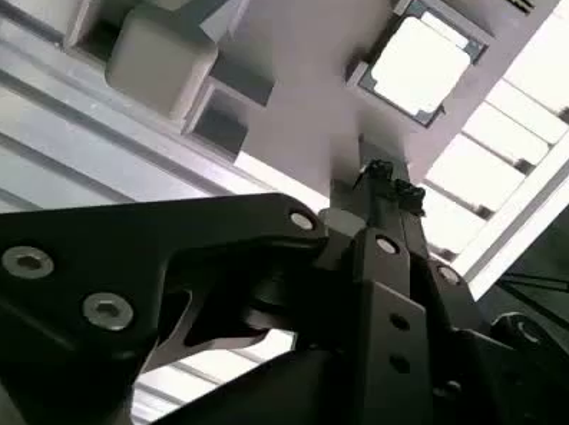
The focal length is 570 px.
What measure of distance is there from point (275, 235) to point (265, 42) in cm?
23.9

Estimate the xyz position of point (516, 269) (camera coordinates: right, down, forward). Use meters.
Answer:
(0.577, 0.142, 1.363)

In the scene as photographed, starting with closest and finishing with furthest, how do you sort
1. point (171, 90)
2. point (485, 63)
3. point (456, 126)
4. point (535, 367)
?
point (535, 367) → point (171, 90) → point (485, 63) → point (456, 126)

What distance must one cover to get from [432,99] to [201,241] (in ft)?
0.812

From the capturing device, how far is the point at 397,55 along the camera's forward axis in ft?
1.002

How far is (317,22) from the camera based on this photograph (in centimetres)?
31.6

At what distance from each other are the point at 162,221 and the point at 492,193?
1.011 ft

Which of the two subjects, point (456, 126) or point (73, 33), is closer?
point (73, 33)

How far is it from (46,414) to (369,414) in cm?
3.9

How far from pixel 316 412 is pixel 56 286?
0.038m

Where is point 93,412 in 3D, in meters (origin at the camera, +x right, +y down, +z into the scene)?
(-0.024, 0.025, 0.072)

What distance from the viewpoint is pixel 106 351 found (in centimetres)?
6.9

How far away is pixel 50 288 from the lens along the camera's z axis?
0.075 meters

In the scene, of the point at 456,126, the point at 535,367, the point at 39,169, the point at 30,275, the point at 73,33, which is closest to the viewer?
the point at 30,275

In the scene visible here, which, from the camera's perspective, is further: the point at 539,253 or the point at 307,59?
the point at 539,253

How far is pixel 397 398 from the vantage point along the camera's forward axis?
7.4 centimetres

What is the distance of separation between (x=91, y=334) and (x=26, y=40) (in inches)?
12.71

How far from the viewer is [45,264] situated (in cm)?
7.8

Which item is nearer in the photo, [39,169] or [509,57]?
[509,57]

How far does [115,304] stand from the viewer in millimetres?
77

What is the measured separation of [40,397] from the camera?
7.2cm

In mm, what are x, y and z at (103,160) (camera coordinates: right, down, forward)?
(-115, -33, 380)

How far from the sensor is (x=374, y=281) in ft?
0.344
